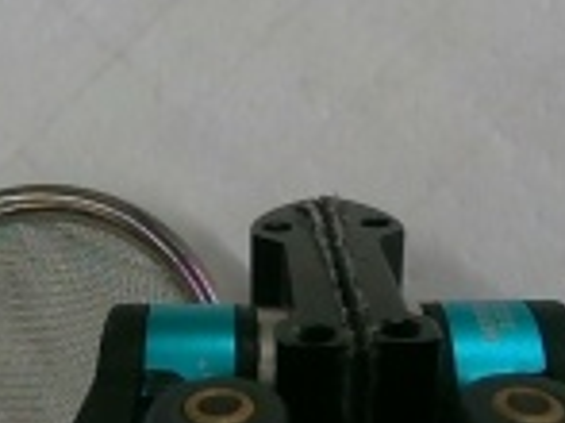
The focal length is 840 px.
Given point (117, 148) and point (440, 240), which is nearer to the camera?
point (440, 240)

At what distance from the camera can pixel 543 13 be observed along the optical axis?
128 mm

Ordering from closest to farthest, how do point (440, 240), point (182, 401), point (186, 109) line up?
point (182, 401) < point (440, 240) < point (186, 109)

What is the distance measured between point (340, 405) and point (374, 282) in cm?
1.4

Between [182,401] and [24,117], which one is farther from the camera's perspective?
[24,117]

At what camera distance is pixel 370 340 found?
0.074m

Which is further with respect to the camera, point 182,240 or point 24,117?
point 24,117

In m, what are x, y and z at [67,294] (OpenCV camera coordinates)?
(-0.031, 0.012, 0.118)

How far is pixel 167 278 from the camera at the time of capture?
0.372 ft

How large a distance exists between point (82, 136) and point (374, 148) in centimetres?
5.1

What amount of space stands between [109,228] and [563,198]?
62 millimetres

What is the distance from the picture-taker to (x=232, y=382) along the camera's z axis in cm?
6.9

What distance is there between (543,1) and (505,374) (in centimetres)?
7.2

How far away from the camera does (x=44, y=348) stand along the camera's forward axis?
0.382 feet

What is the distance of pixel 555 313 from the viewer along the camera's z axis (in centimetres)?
8.0

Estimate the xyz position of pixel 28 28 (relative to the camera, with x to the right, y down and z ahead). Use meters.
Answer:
(-0.048, -0.034, 0.156)

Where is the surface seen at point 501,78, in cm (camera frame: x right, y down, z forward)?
(3.2, -1.9, 12.5)

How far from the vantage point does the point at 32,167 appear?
0.469 ft

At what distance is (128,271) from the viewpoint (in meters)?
0.116

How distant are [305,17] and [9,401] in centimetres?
7.6

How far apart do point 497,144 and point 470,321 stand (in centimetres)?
4.8

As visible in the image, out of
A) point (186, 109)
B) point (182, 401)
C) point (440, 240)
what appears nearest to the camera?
point (182, 401)

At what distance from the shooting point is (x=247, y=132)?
5.26 inches
